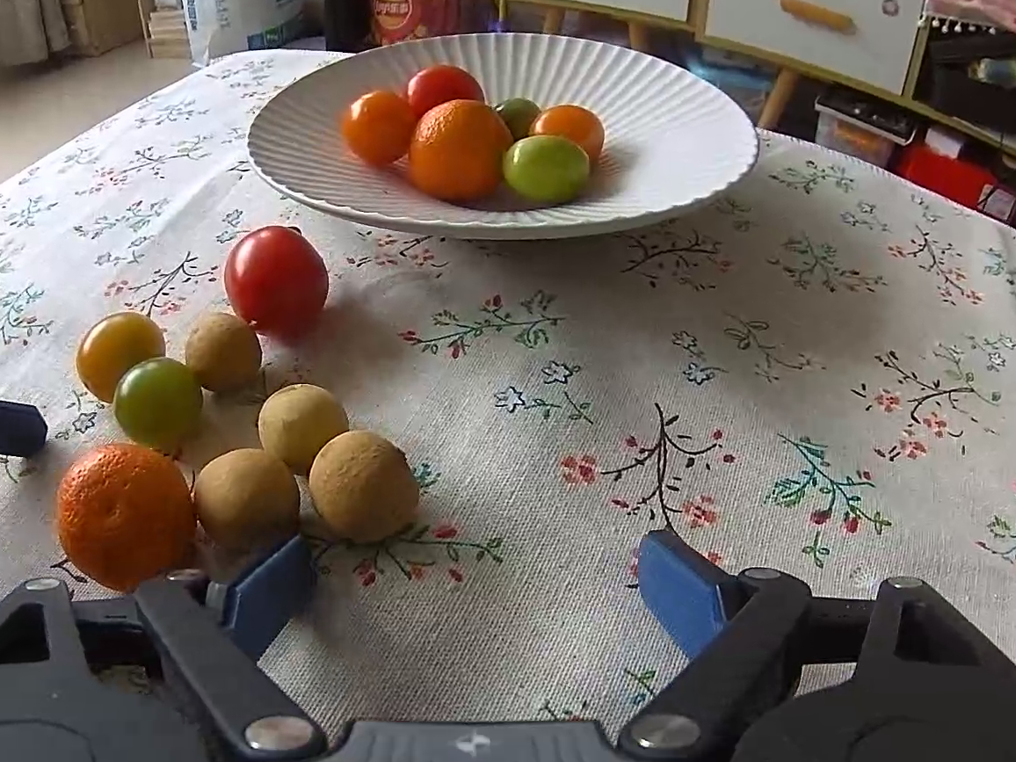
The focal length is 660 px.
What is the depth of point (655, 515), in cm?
16.2
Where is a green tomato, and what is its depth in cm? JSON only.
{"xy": [542, 167], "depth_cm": 23.0}
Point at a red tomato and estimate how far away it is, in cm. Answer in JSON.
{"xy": [273, 270], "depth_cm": 19.2}
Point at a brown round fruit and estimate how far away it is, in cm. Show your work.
Location: (361, 481)
Edges: (339, 435), (385, 537)
Apparent size = √((385 - 339)² + (537 - 435)²) = 112 px
True size ≈ 2.6 cm
Depth = focal length × true size / apparent size = 660 × 2.6 / 112 = 15.3 cm
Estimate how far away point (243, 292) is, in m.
0.193
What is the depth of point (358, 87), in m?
0.291
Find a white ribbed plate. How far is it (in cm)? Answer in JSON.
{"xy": [678, 143], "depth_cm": 24.9}
